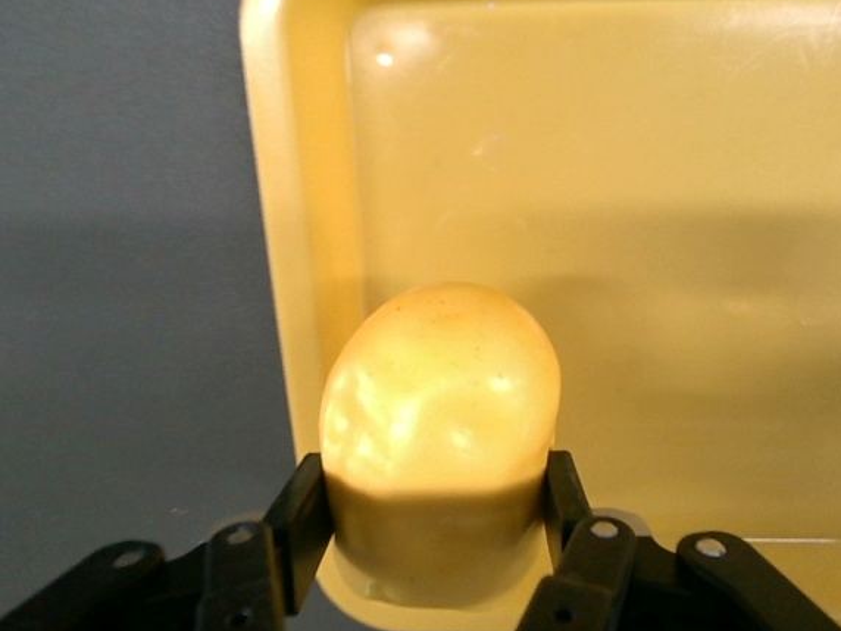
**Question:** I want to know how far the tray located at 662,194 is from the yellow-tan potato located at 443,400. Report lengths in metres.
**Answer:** 0.121 metres

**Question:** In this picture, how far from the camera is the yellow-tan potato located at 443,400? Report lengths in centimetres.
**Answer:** 13.5 centimetres

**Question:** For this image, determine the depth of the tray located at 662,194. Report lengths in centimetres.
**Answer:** 20.7 centimetres

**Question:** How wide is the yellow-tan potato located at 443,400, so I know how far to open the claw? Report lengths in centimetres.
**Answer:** 6.0 centimetres

